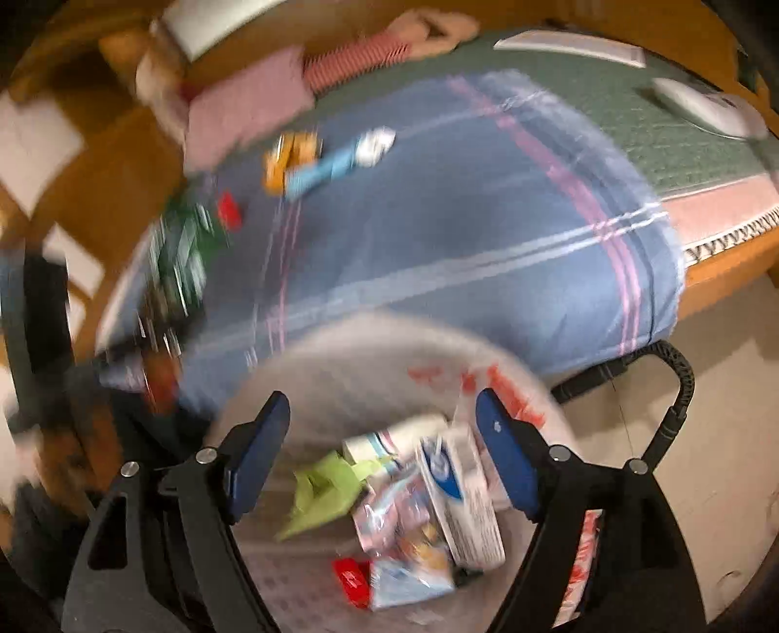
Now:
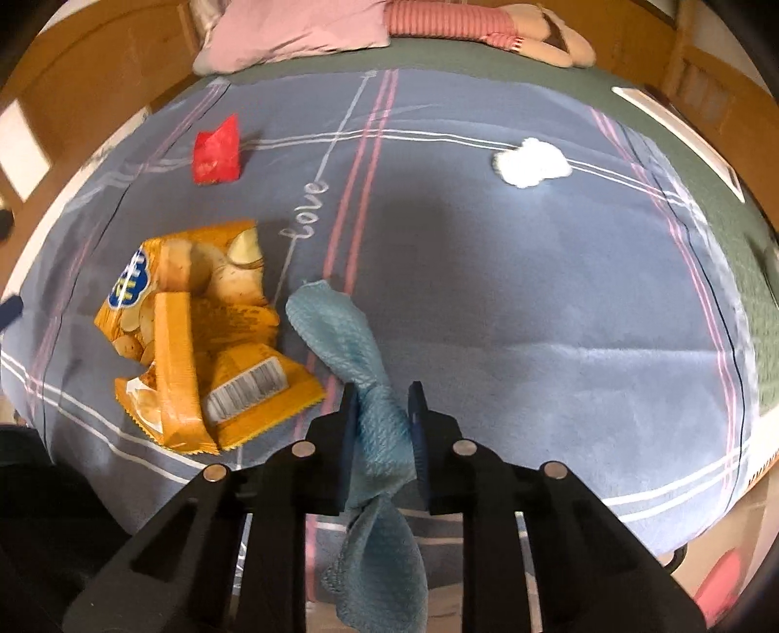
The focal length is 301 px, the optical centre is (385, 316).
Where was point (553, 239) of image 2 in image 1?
[392, 175]
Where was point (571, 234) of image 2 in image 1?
[404, 167]
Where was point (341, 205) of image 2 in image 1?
[291, 212]
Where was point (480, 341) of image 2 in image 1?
[348, 231]
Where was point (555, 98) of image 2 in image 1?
[423, 87]
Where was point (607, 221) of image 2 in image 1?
[435, 148]
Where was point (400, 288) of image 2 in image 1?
[315, 229]
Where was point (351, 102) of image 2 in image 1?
hidden
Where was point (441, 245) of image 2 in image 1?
[333, 206]
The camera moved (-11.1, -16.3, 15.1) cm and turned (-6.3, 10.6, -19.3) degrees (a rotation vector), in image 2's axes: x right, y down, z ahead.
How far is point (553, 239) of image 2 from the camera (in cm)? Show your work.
In image 1: (392, 175)
Lens distortion: too large to triangulate
Depth ~ 18.9 cm
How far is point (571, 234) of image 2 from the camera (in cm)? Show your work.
In image 1: (404, 167)
Lens distortion: too large to triangulate
Depth ~ 19.1 cm
